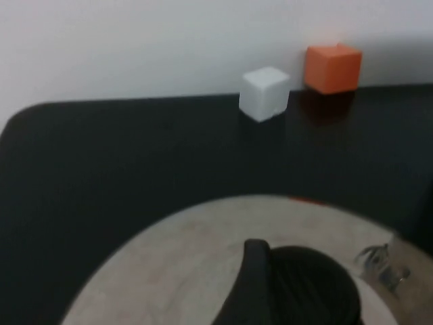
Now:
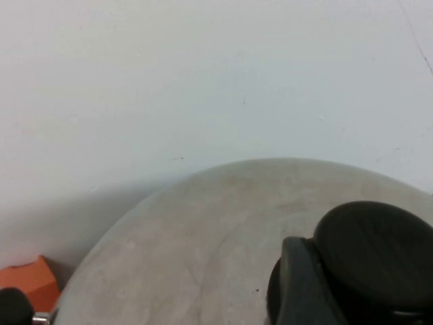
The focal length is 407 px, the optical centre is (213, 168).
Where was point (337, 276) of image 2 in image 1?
on the gripper
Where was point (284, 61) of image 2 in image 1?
out of view
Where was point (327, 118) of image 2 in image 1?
out of view
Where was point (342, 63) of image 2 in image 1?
out of view
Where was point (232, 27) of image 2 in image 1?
out of view
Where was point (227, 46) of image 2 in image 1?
out of view
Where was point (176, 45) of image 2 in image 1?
out of view
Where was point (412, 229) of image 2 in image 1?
on the gripper
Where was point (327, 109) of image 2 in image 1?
out of view
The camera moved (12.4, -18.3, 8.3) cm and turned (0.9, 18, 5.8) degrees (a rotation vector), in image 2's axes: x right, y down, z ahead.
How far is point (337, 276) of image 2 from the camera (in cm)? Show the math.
Same point in image 1: it moves with the camera, so can't triangulate
Estimated depth ≈ 9.3 cm
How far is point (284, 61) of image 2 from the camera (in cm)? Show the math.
Same point in image 1: out of view, so can't triangulate
Estimated depth ≈ 31.8 cm
